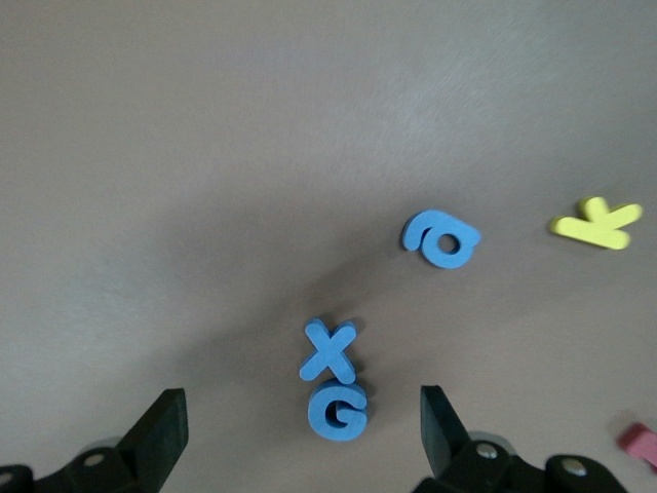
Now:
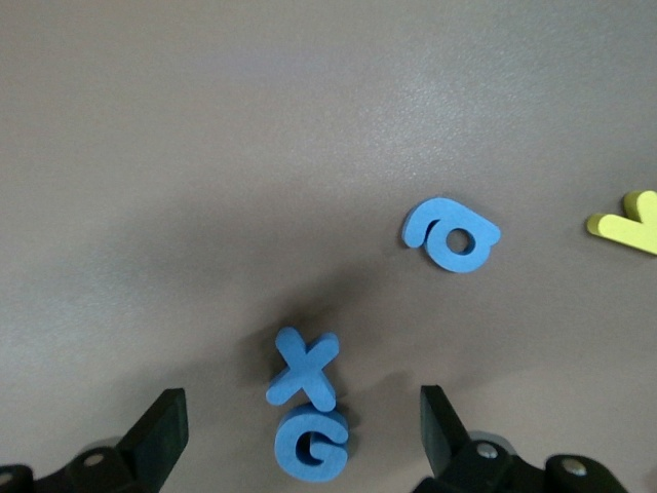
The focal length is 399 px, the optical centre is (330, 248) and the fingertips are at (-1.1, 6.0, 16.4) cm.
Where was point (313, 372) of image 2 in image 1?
[336, 353]
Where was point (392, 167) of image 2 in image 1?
[390, 180]
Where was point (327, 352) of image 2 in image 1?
[347, 337]
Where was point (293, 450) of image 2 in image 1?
[323, 416]
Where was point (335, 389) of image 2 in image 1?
[354, 366]
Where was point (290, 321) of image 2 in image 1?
[313, 311]
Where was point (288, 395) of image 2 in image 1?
[317, 373]
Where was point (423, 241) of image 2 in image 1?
[419, 245]
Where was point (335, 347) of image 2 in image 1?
[352, 332]
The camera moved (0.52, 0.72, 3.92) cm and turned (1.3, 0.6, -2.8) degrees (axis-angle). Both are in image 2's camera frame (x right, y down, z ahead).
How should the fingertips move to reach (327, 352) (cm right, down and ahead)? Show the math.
Same point in image 1: (347, 337)
Lens distortion: small
With the camera's turn undone = (347, 337) rotated by (-1.3, -0.6, 2.8) degrees = (338, 347)
Shift in x = 338 - 327 = 11 px
Pixels from centre = 338 - 330 = 8 px
Depth = (focal length * move right - pixels from centre * move ahead) / shift = (399 * 0.52 - 8 * 3.92) / 11 = (207.48 - 31.36) / 11 = 176.12 / 11 = 16.0 cm
Right of the camera = (x - centre x) * depth / focal length = (327 - 330) * 16.0 / 399 = -0.1 cm
Down from the camera = (y - centre y) * depth / focal length = (352 - 248) * 16.0 / 399 = 4.2 cm
From the fingertips = (right, down, depth) - fingertips = (-0.1, 4.2, 16.0) - (-1.1, 6.0, 16.4) = (1.0, -1.8, -0.4) cm
Between the fingers? maybe
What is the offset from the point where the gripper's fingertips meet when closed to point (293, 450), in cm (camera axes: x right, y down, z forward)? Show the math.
Same point in image 1: (323, 416)
Lens distortion: small
With the camera's turn undone = (323, 416) rotated by (-1.3, -0.6, 2.8) degrees = (310, 426)
Shift in y = 426 - 450 = -24 px
Pixels from centre = 426 - 248 = 178 px
Depth = (focal length * move down - pixels from centre * move ahead) / shift = (399 * 0.72 - 178 * 3.92) / (-24) = (287.28 - 697.76) / (-24) = -410.48 / (-24) = 17.1 cm
Right of the camera = (x - centre x) * depth / focal length = (293 - 330) * 17.1 / 399 = -1.6 cm
Down from the camera = (y - centre y) * depth / focal length = (450 - 248) * 17.1 / 399 = 8.7 cm
From the fingertips = (right, down, depth) - fingertips = (-1.6, 8.7, 17.1) - (-1.1, 6.0, 16.4) = (-0.5, 2.7, 0.7) cm
Between the fingers? no
